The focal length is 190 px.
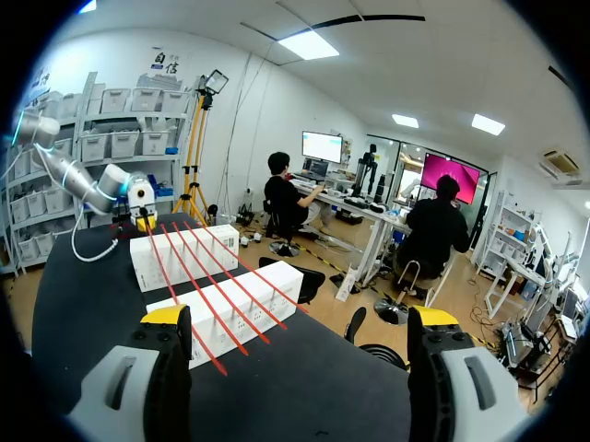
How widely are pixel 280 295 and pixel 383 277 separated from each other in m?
2.133

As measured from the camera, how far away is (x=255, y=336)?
0.318 m

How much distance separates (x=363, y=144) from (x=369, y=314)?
5488mm

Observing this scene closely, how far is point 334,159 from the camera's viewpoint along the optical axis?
7.806 ft

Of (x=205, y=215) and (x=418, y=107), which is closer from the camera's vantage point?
(x=205, y=215)

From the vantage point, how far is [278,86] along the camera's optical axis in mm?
2626

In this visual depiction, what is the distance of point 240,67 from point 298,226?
7.976ft

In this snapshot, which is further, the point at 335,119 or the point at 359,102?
the point at 335,119

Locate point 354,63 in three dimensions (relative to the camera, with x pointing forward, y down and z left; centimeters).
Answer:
(193.2, -228.1, -76.6)

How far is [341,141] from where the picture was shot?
7.198 feet

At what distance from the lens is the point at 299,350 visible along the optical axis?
307 mm

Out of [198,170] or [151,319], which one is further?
[198,170]

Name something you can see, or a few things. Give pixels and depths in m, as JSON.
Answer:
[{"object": "blocks", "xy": [228, 310], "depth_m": 0.244}]

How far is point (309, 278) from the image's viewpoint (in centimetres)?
82.9

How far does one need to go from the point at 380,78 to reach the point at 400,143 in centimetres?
324.8

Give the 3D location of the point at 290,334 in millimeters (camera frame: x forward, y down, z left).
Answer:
(342, 216, 18)

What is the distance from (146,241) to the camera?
329mm

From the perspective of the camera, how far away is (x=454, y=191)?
110.9 cm
